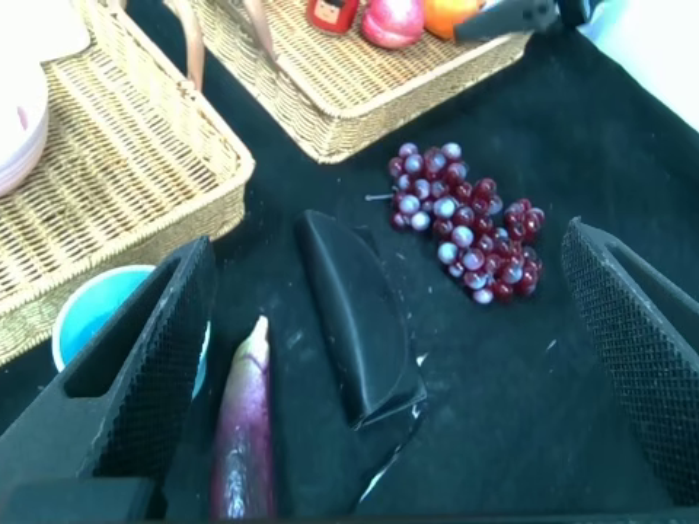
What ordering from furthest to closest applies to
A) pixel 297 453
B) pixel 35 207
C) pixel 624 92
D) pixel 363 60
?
pixel 624 92
pixel 363 60
pixel 35 207
pixel 297 453

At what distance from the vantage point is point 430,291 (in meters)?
0.430

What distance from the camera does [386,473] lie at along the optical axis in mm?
345

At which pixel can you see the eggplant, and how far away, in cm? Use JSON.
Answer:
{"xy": [243, 431], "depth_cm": 29.9}

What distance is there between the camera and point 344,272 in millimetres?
377

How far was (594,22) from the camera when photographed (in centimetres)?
71.7

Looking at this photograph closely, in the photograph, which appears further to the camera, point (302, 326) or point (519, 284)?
point (519, 284)

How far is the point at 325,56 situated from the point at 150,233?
0.325 metres

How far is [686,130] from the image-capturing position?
676 mm

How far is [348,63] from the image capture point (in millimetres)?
538

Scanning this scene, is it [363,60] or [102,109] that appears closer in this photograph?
[102,109]

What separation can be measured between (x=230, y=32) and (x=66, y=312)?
33.0cm

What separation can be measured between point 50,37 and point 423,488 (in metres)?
0.497

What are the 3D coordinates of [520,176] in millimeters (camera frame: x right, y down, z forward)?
(195, -97, 535)

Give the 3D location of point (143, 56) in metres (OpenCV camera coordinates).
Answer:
(-0.173, -0.174, 0.394)

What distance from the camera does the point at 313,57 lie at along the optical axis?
52.6cm

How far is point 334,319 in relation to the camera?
0.364 metres

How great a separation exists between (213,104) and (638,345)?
454 millimetres
